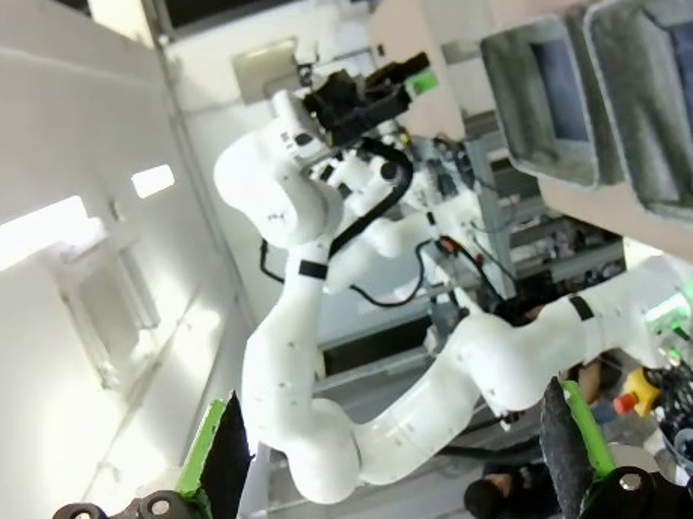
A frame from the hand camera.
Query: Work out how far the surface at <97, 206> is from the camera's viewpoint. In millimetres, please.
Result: Its depth is about 3136 millimetres.
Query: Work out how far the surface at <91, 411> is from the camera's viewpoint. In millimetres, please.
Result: Its depth is about 2324 millimetres.
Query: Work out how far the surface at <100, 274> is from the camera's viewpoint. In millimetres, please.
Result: Its depth is about 2905 millimetres.
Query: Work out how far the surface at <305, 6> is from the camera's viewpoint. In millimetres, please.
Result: Its depth is about 5550 millimetres.
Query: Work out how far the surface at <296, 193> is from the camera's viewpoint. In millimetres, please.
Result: Its depth is about 743 millimetres.
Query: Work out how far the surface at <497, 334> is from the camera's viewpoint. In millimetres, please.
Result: Its depth is about 840 millimetres.
